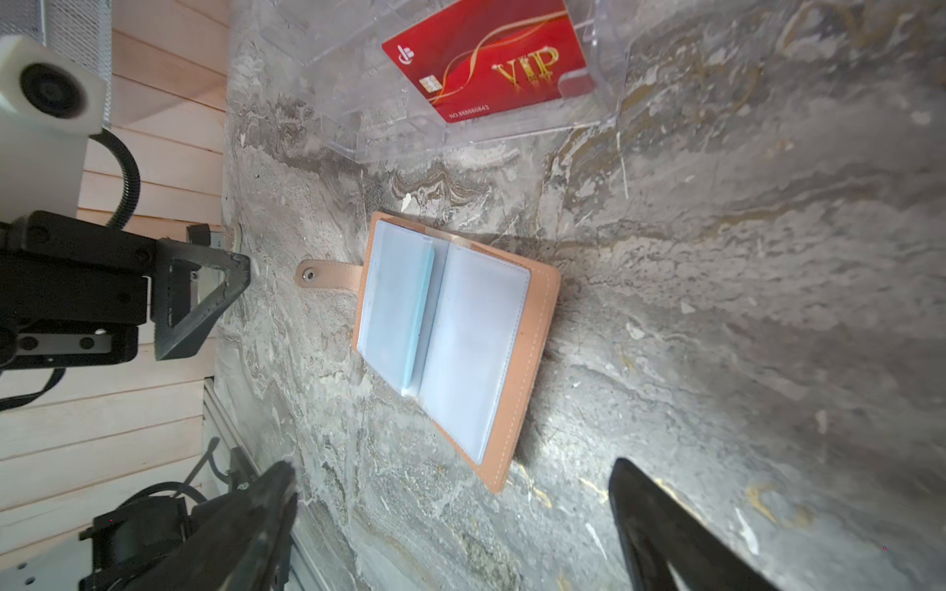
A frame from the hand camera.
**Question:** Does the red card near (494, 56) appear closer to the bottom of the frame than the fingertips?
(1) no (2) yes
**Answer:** (1)

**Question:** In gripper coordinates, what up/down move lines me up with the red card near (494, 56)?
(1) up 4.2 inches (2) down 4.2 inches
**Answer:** (1)

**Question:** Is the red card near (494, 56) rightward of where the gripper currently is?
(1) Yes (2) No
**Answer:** (1)

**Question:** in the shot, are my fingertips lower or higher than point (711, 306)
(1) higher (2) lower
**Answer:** (2)

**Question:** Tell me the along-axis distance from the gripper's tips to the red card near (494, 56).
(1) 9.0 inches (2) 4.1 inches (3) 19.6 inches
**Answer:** (2)

